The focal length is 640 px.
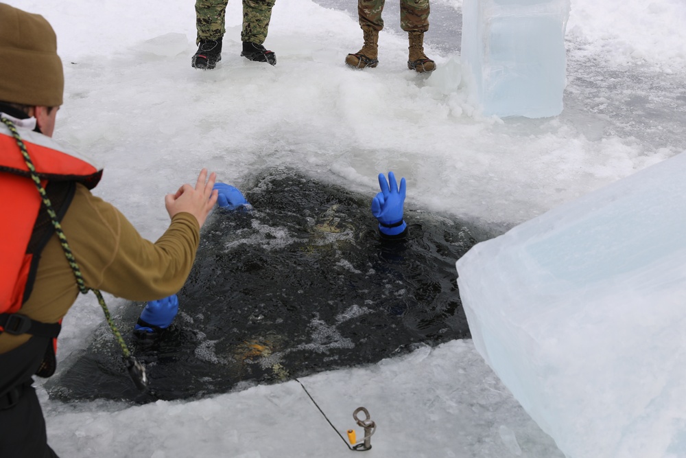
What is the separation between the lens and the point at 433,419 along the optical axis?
2.04 meters

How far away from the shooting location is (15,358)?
4.44 feet

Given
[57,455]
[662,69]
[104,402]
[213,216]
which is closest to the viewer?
[57,455]

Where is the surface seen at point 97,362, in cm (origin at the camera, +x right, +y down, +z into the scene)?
(-90, 49, 234)

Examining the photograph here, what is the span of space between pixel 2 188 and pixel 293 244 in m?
1.85

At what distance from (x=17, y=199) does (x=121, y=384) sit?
1177 mm

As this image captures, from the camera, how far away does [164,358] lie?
2.36 metres

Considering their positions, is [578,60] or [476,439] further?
[578,60]

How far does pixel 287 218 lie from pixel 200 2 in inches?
89.4

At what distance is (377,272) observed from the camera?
2.84 m

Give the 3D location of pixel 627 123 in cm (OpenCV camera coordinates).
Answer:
(193, -72, 432)

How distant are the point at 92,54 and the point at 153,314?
3812mm

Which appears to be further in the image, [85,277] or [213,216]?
[213,216]

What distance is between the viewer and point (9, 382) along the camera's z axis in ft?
4.49

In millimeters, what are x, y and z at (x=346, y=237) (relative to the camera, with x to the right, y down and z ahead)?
(18, 40, 3096)

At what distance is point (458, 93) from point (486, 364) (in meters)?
2.64

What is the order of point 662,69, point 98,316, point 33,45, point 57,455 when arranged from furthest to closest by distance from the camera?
point 662,69
point 98,316
point 57,455
point 33,45

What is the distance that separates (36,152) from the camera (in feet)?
4.10

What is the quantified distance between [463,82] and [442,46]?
1466 millimetres

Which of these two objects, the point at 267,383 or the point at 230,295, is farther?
the point at 230,295

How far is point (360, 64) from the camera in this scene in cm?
505

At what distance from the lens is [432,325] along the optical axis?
254 cm

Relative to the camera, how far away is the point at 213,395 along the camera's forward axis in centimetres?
217
